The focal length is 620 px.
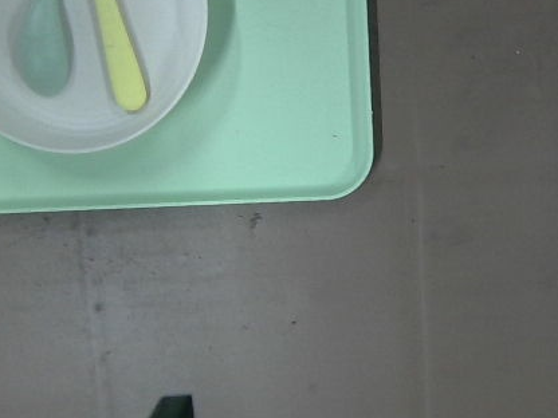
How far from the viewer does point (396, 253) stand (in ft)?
1.484

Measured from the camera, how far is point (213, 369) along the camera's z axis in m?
0.483

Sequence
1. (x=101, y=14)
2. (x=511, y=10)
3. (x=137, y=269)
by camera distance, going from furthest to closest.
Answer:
(x=137, y=269), (x=101, y=14), (x=511, y=10)

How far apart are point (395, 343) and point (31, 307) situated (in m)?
0.277

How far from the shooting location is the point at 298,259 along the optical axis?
462 mm

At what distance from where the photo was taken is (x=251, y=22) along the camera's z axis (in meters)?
0.439

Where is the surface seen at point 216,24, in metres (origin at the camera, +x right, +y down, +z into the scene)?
(-0.044, -0.131, 0.442)

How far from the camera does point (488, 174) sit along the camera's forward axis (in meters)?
0.435

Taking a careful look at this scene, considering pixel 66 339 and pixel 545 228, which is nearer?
pixel 545 228

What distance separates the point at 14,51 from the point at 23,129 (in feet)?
0.184

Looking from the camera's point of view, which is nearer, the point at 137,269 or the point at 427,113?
the point at 427,113

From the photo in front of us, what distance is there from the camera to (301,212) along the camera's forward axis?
1.496 ft

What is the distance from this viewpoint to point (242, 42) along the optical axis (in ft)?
1.449

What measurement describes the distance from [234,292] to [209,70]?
0.164m

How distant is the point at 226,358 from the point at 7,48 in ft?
0.908

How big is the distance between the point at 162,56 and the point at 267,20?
7.9cm

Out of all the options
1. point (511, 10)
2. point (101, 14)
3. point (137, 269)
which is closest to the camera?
point (511, 10)

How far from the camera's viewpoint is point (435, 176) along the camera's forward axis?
0.440 metres

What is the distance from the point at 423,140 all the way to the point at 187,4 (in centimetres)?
19.2

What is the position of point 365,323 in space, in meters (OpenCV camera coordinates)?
(0.065, 0.085, 0.464)

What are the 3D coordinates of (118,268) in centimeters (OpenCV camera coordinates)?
(-11.9, 4.4, 48.0)

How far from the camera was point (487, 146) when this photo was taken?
0.432 m
